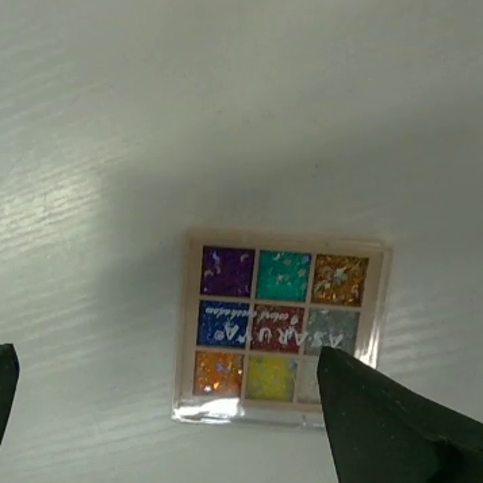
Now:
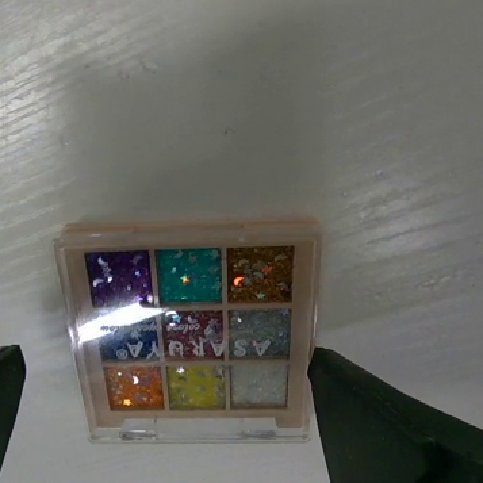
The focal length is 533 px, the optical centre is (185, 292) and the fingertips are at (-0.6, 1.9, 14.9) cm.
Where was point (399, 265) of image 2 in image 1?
[450, 283]
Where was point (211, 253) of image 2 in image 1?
[303, 258]
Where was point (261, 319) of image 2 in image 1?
[334, 320]
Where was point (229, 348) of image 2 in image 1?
[305, 342]
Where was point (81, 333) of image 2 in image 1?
[185, 317]
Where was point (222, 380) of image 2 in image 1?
[292, 373]
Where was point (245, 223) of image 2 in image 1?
[331, 237]
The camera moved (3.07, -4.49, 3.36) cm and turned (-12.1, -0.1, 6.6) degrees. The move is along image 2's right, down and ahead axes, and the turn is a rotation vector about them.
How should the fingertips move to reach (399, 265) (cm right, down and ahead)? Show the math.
In image 1: (450, 283)
Lens distortion: small
With the camera's turn undone = (450, 283) rotated by (12.1, 0.1, -6.6) degrees = (450, 136)
Parallax in y = 136 - 265 = -129 px
Pixels from centre = 136 - 292 = -156 px
Depth = (focal length × move down - pixels from centre × move ahead) / parallax = (533 × (-4.49) - (-156) × 3.36) / (-129) = (-2393.17 - (-524.16)) / (-129) = -1869.01 / (-129) = 14.5 cm
Right of the camera = (x - centre x) × depth / focal length = (399 - 185) × 14.5 / 533 = 5.8 cm
Down from the camera = (y - centre y) × depth / focal length = (265 - 292) × 14.5 / 533 = -0.7 cm
Offset = (right, down, depth) - fingertips = (5.8, -0.7, 14.5) - (-0.6, 1.9, 14.9) = (6.4, -2.6, -0.4) cm
Between the fingers? no
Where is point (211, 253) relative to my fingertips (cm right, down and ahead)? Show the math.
In image 1: (303, 258)
Lens distortion: small
With the camera's turn undone = (303, 258) rotated by (12.1, 0.1, -6.6) degrees = (297, 128)
Parallax in y = 128 - 253 = -125 px
Pixels from centre = 128 - 292 = -164 px
Depth = (focal length × move down - pixels from centre × move ahead) / parallax = (533 × (-4.49) - (-164) × 3.36) / (-125) = (-2393.17 - (-551.04)) / (-125) = -1842.13 / (-125) = 14.7 cm
Right of the camera = (x - centre x) × depth / focal length = (211 - 185) × 14.7 / 533 = 0.7 cm
Down from the camera = (y - centre y) × depth / focal length = (253 - 292) × 14.7 / 533 = -1.1 cm
Offset = (right, down, depth) - fingertips = (0.7, -1.1, 14.7) - (-0.6, 1.9, 14.9) = (1.3, -3.0, -0.2) cm
Between the fingers? no
